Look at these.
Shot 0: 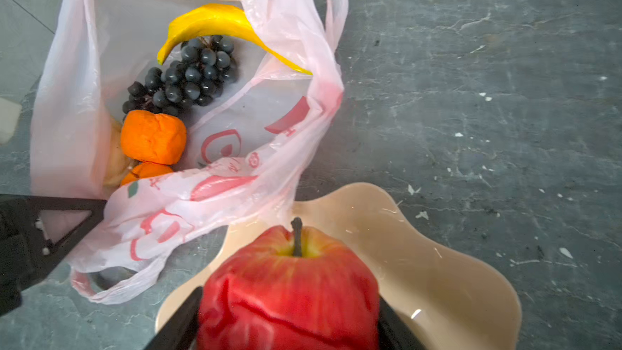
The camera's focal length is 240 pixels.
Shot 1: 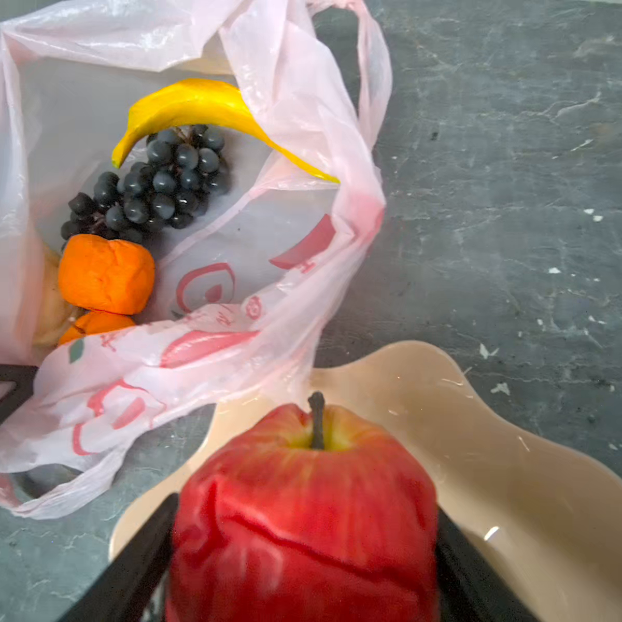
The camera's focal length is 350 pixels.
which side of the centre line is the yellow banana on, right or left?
left
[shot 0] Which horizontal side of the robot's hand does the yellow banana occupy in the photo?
left
